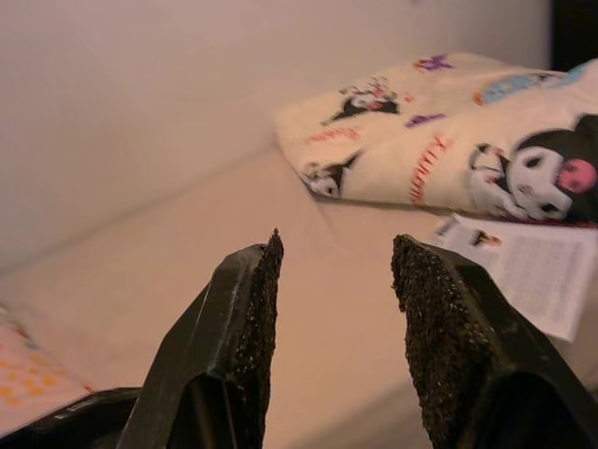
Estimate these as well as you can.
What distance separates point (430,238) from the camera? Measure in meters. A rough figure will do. Roughly 0.61 m.
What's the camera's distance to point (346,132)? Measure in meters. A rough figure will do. Roughly 0.98 m.
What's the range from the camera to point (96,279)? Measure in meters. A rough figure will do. Roughly 0.94 m.
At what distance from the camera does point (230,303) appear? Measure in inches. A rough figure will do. Roughly 3 in.
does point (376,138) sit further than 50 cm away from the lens Yep.
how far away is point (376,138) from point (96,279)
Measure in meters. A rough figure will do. Roughly 0.76 m.
